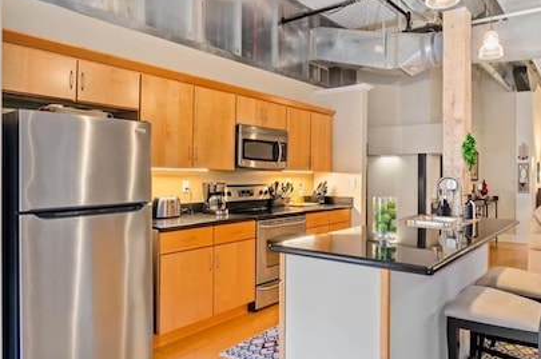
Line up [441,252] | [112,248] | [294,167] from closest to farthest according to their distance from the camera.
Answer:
[441,252] < [112,248] < [294,167]

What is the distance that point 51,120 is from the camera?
2.55 metres

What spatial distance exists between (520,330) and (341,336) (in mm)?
853

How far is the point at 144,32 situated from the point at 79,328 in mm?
2638

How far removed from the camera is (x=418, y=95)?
21.5 feet

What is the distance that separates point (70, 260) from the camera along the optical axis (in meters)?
2.64

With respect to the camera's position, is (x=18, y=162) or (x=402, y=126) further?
(x=402, y=126)

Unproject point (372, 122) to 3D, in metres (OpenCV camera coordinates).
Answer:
(1.72, -0.96, 6.98)

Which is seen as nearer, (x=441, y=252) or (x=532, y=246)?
(x=441, y=252)

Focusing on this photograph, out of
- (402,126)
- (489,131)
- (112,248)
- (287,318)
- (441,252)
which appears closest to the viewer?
(441,252)

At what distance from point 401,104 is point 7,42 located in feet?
17.7

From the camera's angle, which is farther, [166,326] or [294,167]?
[294,167]

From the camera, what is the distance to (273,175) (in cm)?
521

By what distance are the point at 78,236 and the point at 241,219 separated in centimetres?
148

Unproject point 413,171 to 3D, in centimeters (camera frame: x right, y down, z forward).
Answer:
(221, -12, 632)

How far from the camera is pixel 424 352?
218 cm

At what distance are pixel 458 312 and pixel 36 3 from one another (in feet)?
11.7

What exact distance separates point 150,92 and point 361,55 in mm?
3042

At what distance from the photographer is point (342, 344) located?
2.02 metres

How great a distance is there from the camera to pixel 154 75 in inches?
142

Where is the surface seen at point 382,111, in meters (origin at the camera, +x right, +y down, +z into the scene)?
(1.87, -1.13, 6.87)

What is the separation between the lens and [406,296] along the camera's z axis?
2.00m

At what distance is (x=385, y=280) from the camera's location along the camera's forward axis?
1.84 m
